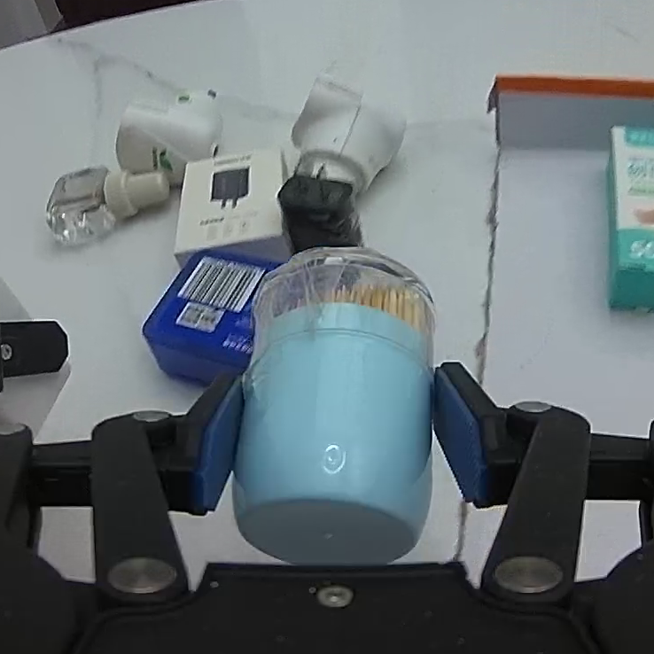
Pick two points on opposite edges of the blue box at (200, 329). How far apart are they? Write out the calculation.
Real size ≈ 6.2 cm
Opposite edges: (186, 379), (223, 253)
Size in pixels = √((223 - 186)² + (379 - 253)²) = 131 px
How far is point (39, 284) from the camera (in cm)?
37.4
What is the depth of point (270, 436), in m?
0.119
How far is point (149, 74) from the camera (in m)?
0.537
